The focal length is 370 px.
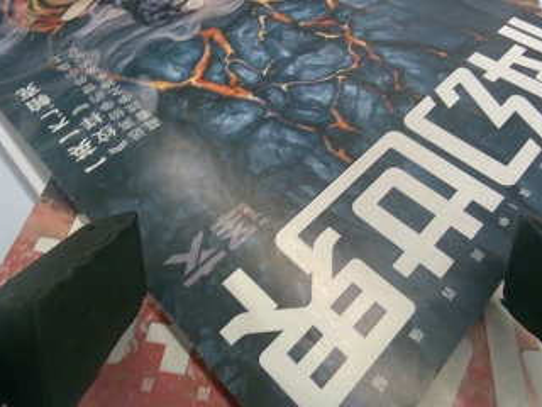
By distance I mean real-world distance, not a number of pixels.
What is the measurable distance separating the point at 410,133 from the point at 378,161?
17 millimetres

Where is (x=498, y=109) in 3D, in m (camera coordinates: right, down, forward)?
(0.079, -0.033, 0.123)

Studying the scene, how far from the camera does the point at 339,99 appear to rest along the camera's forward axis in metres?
0.131

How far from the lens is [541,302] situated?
0.071m

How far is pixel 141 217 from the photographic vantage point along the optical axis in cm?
11.2

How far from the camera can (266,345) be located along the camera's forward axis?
90 millimetres

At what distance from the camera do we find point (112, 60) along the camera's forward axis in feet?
0.493

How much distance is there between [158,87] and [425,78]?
0.100m

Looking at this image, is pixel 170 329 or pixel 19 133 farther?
pixel 19 133

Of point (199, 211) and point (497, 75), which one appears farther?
point (497, 75)

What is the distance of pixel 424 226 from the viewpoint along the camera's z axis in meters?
0.103

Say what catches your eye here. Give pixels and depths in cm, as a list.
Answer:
- big white title (405, 229): 10.2 cm
- red magazine (143, 363): 9.5 cm

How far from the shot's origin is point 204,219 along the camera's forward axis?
0.357ft

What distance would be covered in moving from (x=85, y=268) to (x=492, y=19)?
0.176 m

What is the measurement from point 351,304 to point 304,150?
0.051m

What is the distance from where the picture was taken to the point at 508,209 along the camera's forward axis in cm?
10.3

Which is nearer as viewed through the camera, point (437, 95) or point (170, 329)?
point (170, 329)

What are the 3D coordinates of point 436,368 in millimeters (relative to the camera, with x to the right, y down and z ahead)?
(39, 39, 85)
